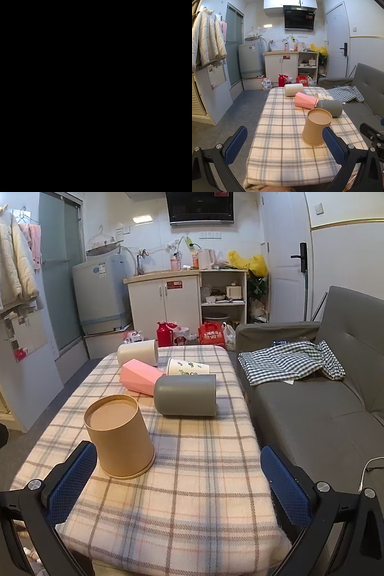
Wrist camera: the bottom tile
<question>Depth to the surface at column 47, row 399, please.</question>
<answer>About 124 centimeters.</answer>
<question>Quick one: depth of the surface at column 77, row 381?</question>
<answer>About 156 centimeters.</answer>
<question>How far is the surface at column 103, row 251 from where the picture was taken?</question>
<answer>About 173 centimeters.</answer>
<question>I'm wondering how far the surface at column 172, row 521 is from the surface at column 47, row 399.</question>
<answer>About 153 centimeters.</answer>
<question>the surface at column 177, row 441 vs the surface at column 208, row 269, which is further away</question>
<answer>The surface at column 208, row 269.</answer>
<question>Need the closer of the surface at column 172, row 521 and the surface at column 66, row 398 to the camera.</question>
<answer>The surface at column 172, row 521.</answer>
